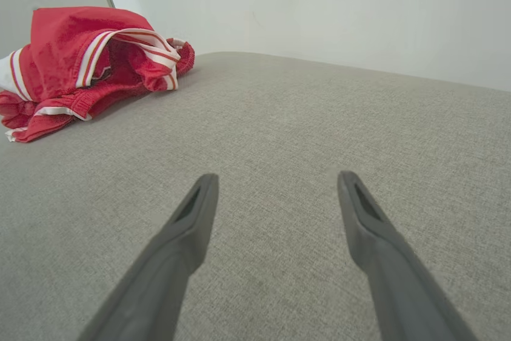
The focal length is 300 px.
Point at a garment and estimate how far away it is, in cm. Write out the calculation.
Pixel: (82, 66)
Endpoints: (58, 8), (97, 115)
Apparent span = √((97 - 58)² + (115 - 8)²) = 114 px
True span ≈ 13.0 cm
Distance from the camera = focal length × true span / apparent span = 300 × 13.0 / 114 = 34.2 cm
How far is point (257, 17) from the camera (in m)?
0.685
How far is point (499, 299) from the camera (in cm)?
12.7
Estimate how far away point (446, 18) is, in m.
0.456
